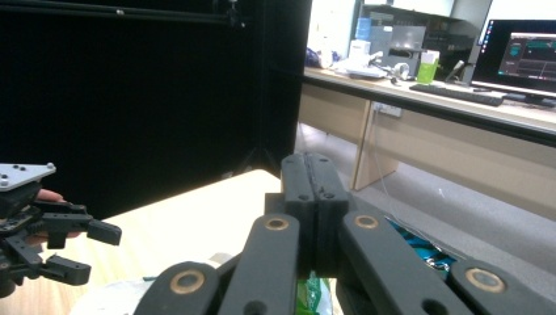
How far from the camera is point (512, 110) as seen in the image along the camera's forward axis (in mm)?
1287

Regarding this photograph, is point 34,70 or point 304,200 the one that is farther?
point 34,70

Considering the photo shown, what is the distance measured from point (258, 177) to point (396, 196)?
4.886 ft

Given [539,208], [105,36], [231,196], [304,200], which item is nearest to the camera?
[304,200]

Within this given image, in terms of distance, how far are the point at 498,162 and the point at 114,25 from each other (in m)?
1.794

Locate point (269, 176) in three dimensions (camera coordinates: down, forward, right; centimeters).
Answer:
(5.3, 81.8, -2.4)

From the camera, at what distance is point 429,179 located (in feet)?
7.355

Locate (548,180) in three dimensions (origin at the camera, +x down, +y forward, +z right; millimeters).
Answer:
(98, 1246, 1192)

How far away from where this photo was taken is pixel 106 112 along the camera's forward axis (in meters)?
1.169

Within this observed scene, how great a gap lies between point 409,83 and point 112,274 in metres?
1.780

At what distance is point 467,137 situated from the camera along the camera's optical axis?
1.424 m

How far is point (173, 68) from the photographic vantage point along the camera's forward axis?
128.9 cm

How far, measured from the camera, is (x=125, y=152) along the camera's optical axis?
1.276 metres

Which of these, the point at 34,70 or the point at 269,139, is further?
the point at 269,139

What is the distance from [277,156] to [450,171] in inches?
37.77

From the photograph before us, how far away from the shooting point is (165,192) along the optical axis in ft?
4.881

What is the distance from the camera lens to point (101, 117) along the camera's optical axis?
45.87 inches
